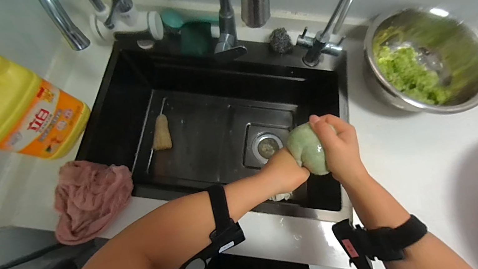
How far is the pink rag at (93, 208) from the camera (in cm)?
42.1
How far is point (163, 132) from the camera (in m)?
0.68
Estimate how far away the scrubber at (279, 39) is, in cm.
55.8
